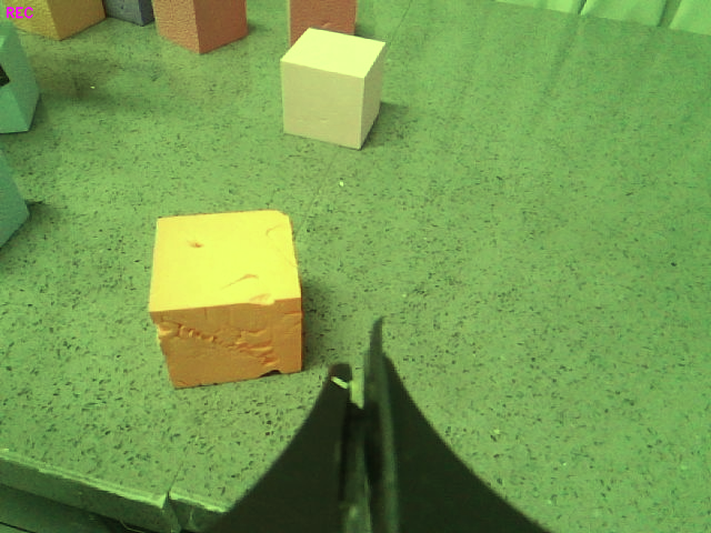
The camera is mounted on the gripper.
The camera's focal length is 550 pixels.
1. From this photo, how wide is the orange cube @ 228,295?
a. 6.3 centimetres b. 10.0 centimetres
a.
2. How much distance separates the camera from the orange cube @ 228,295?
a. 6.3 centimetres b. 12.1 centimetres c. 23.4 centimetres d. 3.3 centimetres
c.
